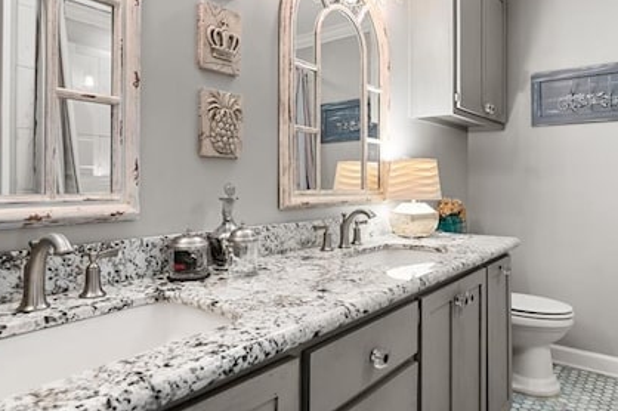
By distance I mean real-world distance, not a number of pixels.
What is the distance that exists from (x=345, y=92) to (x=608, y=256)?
194 cm

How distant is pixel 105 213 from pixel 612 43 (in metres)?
2.90

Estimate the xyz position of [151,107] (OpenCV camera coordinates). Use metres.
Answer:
(-0.43, -0.27, 1.24)

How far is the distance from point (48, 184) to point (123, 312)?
0.35 metres

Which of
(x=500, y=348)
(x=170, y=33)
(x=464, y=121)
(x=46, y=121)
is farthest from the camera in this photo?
(x=464, y=121)

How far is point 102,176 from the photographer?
1155 mm

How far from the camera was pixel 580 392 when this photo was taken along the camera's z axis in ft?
7.82

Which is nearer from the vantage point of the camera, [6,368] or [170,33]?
[6,368]

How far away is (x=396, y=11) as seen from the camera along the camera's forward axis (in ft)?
7.62

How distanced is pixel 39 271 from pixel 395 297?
76cm

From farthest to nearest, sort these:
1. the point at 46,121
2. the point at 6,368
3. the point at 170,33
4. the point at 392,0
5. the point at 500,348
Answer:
the point at 392,0 → the point at 500,348 → the point at 170,33 → the point at 46,121 → the point at 6,368

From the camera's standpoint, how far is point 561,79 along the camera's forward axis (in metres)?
2.70

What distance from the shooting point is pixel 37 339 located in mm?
872

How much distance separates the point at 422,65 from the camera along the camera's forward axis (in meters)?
2.38

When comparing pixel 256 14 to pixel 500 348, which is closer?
pixel 256 14

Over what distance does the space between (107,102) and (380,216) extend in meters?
1.41

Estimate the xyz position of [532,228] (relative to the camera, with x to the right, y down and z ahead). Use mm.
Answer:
(1490, 150, 2862)

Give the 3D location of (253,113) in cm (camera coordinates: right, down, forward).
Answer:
(-19, -32, 152)

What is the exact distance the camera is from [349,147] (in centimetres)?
200

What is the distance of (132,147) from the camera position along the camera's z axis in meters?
1.18

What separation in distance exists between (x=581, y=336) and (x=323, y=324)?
8.37ft

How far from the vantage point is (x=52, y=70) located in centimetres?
106

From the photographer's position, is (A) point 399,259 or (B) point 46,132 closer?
(B) point 46,132
